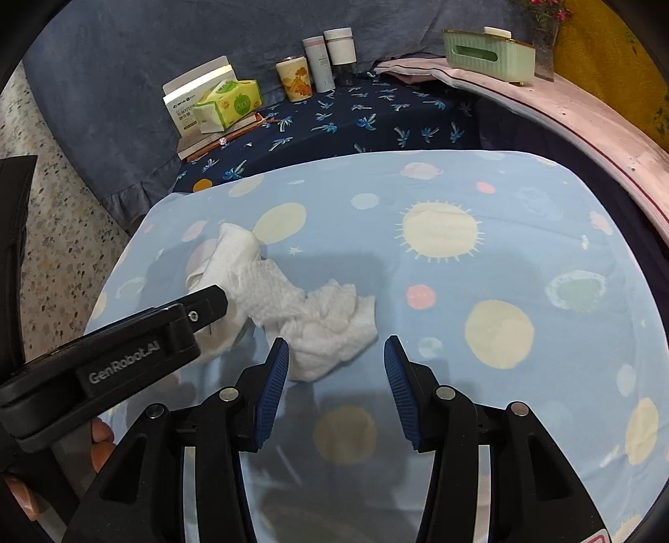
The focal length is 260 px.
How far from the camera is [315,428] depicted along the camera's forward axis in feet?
0.411

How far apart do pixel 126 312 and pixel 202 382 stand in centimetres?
16.9

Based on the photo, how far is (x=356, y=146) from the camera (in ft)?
1.490

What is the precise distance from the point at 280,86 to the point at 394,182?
0.650 meters

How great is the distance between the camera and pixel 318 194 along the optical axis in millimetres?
241

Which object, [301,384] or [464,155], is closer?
[301,384]

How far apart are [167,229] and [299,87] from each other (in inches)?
21.89

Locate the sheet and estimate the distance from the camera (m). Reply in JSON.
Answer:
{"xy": [460, 293], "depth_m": 0.153}

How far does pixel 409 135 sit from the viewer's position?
1.586 ft

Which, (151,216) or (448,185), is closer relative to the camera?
(448,185)

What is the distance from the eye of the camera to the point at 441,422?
0.067 m

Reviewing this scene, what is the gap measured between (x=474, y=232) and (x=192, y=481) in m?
0.271

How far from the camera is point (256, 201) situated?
0.864 feet

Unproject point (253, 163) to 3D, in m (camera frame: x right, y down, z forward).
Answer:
(-0.144, -0.204, 0.402)

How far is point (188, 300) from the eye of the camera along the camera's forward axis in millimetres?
116

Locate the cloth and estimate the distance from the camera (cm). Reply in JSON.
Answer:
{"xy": [234, 251], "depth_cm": 15.8}

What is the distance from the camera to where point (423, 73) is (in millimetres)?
444

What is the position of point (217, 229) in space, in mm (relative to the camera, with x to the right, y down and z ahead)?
(-127, -55, 253)

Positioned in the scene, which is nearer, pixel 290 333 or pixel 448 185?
pixel 290 333

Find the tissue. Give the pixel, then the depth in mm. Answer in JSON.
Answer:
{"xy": [330, 318], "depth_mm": 144}
